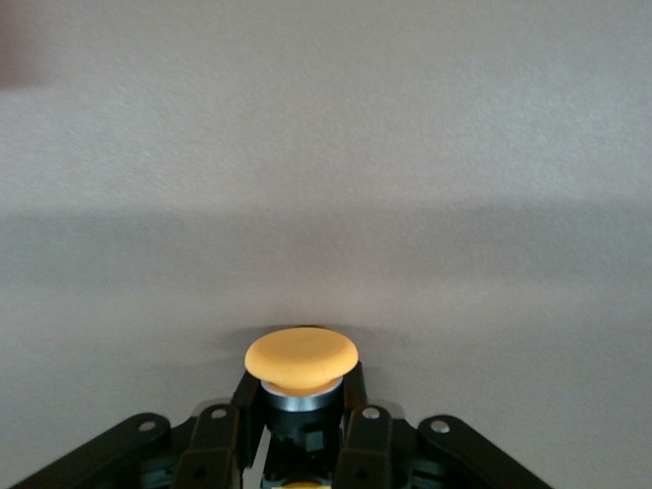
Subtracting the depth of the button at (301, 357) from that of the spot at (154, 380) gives 2.6 cm.
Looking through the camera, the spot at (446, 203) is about 14.8 cm away.
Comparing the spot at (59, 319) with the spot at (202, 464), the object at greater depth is the spot at (59, 319).
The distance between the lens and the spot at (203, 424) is 11.2 cm.
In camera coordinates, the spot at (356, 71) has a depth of 14.1 cm.
